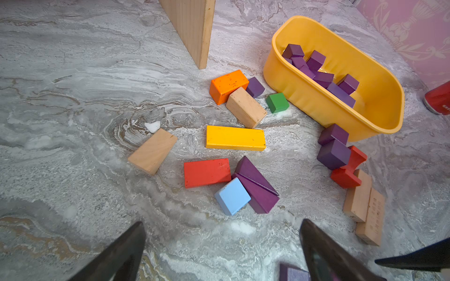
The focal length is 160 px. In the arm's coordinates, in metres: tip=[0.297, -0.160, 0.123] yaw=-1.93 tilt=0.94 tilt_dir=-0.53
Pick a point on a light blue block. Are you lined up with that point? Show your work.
Light blue block: pixel (232, 196)
Spot straight below the gripper: (202, 223)
Offset right in the image ≈ 0.030 m
Offset up in the image ≈ 0.027 m
Image right, in the arm's axes = (cos(yaw), sin(yaw)) = (cos(-1.93), sin(-1.93)) = (-0.352, -0.936)
Image up, in the arm's axes = (-sin(yaw), cos(yaw)) = (0.936, -0.352)
Move = offset right * image right + offset up * image up = 0.030 * (-0.352, -0.936) + 0.027 * (0.936, -0.352) = (0.015, -0.038) m
Target = tip + move = (0.297, -0.160) + (0.015, -0.038) = (0.312, -0.198) m
Length of the move = sqrt(0.015^2 + (-0.038)^2) = 0.041 m
Lined up (within 0.02 m)? 0.041 >= 0.02, so no
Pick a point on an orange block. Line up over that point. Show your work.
Orange block: pixel (225, 84)
Spot straight below the gripper: (202, 223)
Offset right in the image ≈ 0.023 m
Offset up in the image ≈ 0.186 m
Image right, in the arm's axes = (cos(yaw), sin(yaw)) = (cos(-1.93), sin(-1.93)) = (-0.352, -0.936)
Image up, in the arm's axes = (-sin(yaw), cos(yaw)) = (0.936, -0.352)
Move = offset right * image right + offset up * image up = 0.023 * (-0.352, -0.936) + 0.186 * (0.936, -0.352) = (0.166, -0.087) m
Target = tip + move = (0.297, -0.160) + (0.166, -0.087) = (0.463, -0.247) m
Length of the move = sqrt(0.166^2 + (-0.087)^2) = 0.187 m
Lined up already (within 0.02 m)? 0.187 >= 0.02, so no
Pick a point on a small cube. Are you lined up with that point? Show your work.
Small cube: pixel (277, 101)
Spot straight below the gripper: (202, 223)
Offset right in the image ≈ 0.120 m
Offset up in the image ≈ 0.180 m
Image right, in the arm's axes = (cos(yaw), sin(yaw)) = (cos(-1.93), sin(-1.93)) = (-0.352, -0.936)
Image up, in the arm's axes = (-sin(yaw), cos(yaw)) = (0.936, -0.352)
Move = offset right * image right + offset up * image up = 0.120 * (-0.352, -0.936) + 0.180 * (0.936, -0.352) = (0.126, -0.176) m
Target = tip + move = (0.297, -0.160) + (0.126, -0.176) = (0.423, -0.336) m
Length of the move = sqrt(0.126^2 + (-0.176)^2) = 0.216 m
Lined up (within 0.02 m)? 0.216 >= 0.02, so no
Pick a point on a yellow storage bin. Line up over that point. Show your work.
Yellow storage bin: pixel (375, 116)
Spot straight below the gripper: (202, 223)
Offset right in the image ≈ 0.316 m
Offset up in the image ≈ 0.169 m
Image right, in the arm's axes = (cos(yaw), sin(yaw)) = (cos(-1.93), sin(-1.93)) = (-0.352, -0.936)
Image up, in the arm's axes = (-sin(yaw), cos(yaw)) = (0.936, -0.352)
Move = offset right * image right + offset up * image up = 0.316 * (-0.352, -0.936) + 0.169 * (0.936, -0.352) = (0.047, -0.355) m
Target = tip + move = (0.297, -0.160) + (0.047, -0.355) = (0.344, -0.515) m
Length of the move = sqrt(0.047^2 + (-0.355)^2) = 0.358 m
Lined up already (within 0.02 m)? 0.358 >= 0.02, so no
